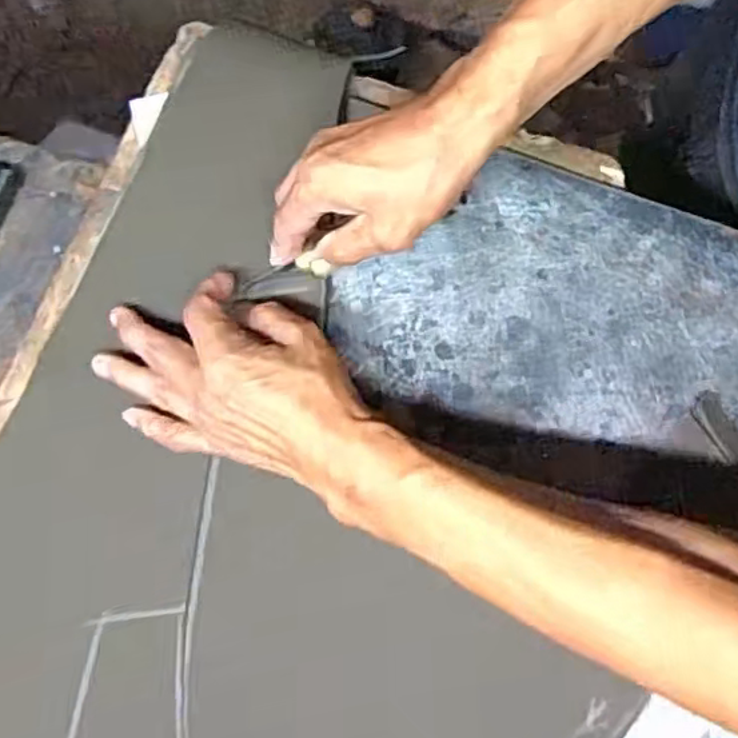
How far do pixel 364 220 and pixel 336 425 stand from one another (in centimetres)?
10.4

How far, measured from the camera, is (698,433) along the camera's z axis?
1.398ft

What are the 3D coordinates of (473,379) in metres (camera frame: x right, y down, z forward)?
(0.064, 0.005, 0.455)

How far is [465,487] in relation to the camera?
0.352 m

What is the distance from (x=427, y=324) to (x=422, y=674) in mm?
196

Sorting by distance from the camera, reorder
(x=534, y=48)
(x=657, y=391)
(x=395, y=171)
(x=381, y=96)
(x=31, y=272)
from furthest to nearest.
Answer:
(x=31, y=272)
(x=381, y=96)
(x=657, y=391)
(x=395, y=171)
(x=534, y=48)

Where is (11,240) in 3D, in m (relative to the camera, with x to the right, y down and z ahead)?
(-0.237, -0.091, 0.538)

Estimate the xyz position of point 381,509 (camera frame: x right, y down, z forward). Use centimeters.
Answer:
(0.8, 6.4, 38.1)

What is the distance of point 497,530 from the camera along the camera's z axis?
340mm

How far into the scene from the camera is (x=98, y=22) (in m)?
1.558

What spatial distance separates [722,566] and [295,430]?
20.8 centimetres

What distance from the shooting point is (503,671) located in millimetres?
450

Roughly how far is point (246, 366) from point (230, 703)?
21.9 cm

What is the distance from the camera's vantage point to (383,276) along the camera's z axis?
1.532ft

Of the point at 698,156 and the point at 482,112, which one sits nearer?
the point at 482,112

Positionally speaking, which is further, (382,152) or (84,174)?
(84,174)

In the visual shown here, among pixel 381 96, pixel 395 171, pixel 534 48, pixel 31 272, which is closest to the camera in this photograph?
pixel 534 48

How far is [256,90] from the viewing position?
0.509 metres

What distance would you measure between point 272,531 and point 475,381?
0.611ft

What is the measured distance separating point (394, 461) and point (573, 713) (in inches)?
6.82

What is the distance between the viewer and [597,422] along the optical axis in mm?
440

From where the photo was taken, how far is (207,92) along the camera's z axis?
50.5 cm
